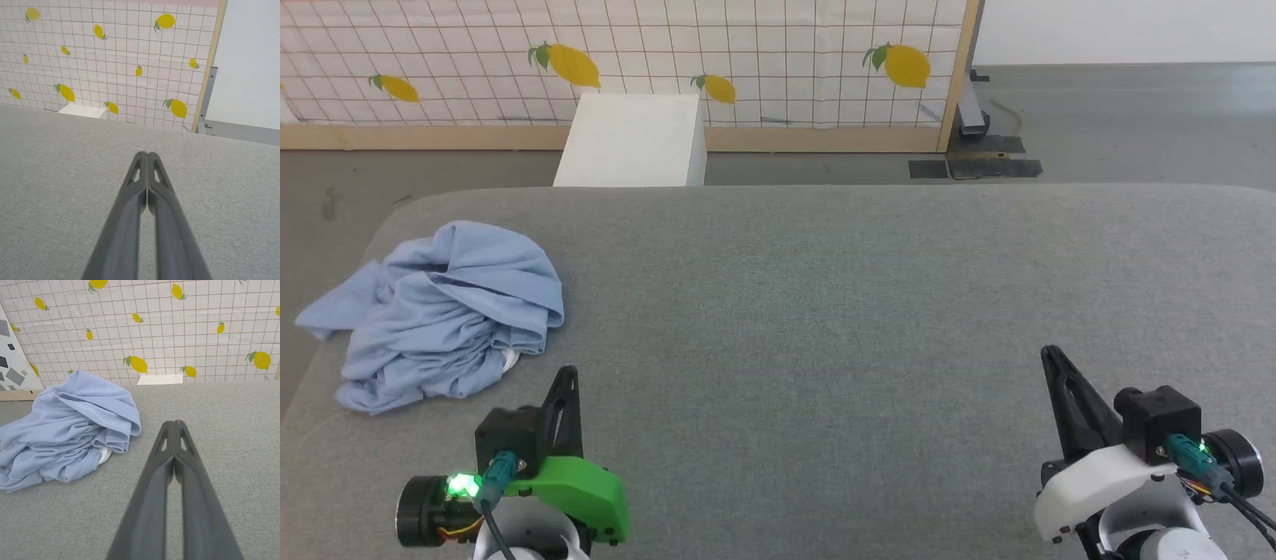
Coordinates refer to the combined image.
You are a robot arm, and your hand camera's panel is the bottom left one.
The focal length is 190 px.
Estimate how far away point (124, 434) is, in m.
0.25
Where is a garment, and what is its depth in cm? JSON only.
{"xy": [70, 431], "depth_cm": 23.1}
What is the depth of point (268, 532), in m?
0.18
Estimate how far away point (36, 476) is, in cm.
24.0
